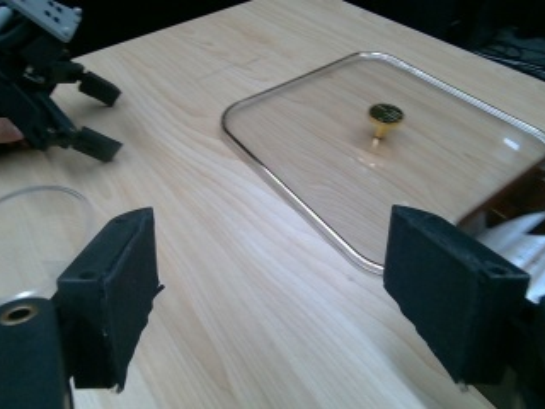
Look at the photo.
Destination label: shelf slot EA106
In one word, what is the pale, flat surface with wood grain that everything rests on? Table
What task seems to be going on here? Robot grippers seem to be handling items on a wooden table, though the exact task isn't clear.
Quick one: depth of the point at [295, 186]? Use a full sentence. Along the camera's viewing axis, the point at [295, 186] is 12.9 in out.
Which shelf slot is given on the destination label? Slot EA106
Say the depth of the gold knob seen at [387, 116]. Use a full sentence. The gold knob seen at [387, 116] lies at roughly 13.9 in from the camera.
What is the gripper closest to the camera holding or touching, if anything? It isn't holding anything; its jaws are open and empty.
